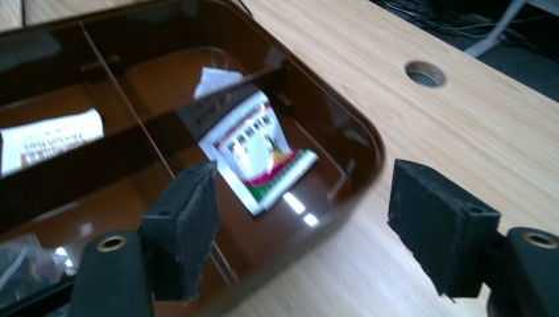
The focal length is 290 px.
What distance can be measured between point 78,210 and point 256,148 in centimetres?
13.4

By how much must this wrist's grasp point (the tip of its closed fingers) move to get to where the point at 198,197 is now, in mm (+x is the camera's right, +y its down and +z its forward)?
(-31, 4, -34)

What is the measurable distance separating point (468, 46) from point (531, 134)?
1.522 metres

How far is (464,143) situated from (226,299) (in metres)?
0.266

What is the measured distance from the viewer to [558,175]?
268 mm

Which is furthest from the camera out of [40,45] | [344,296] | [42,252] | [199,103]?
[40,45]

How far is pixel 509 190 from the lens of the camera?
0.828 ft

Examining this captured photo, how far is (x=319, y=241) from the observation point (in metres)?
0.203

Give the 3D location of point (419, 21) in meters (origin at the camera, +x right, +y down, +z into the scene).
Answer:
(0.782, -0.757, 1.580)

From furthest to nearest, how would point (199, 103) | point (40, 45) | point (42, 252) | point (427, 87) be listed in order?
point (427, 87)
point (40, 45)
point (199, 103)
point (42, 252)

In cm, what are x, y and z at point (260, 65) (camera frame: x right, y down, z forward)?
(-1.8, -9.0, 27.8)

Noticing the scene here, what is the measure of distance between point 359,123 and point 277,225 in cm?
9.4

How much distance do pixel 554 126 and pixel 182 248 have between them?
40.4 cm

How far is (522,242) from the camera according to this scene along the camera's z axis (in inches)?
2.37

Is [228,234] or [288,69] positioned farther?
[288,69]

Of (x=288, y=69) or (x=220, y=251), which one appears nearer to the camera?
(x=220, y=251)

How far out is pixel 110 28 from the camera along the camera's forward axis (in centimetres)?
25.9

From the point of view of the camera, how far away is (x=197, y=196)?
0.078 meters

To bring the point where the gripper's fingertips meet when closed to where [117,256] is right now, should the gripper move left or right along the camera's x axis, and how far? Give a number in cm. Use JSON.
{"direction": "left", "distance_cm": 4.2}

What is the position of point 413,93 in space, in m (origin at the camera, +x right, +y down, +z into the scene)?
(0.149, -0.072, 0.318)

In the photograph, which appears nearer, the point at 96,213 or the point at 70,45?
the point at 96,213

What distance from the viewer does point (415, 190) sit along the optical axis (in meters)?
0.084

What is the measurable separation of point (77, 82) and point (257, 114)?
0.184 m

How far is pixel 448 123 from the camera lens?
29.4 centimetres

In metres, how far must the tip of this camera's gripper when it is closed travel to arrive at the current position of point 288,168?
0.111

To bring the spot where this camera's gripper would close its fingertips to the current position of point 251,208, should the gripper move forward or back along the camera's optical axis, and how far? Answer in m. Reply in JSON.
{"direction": "forward", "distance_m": 0.103}

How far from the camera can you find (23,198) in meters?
0.178
